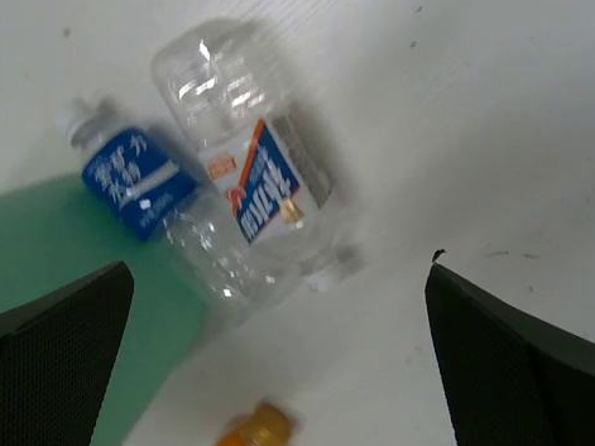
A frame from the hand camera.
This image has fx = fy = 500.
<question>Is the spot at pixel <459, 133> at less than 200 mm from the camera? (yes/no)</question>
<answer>no</answer>
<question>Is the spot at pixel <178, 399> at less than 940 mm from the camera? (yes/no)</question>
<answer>yes</answer>
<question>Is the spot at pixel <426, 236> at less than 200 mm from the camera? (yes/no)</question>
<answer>no</answer>
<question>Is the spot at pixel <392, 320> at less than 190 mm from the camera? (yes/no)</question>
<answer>no</answer>
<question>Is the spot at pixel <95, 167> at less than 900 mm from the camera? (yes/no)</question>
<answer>yes</answer>
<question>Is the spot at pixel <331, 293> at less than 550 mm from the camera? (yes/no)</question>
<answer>yes</answer>
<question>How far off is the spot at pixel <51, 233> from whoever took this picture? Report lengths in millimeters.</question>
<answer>335 mm</answer>
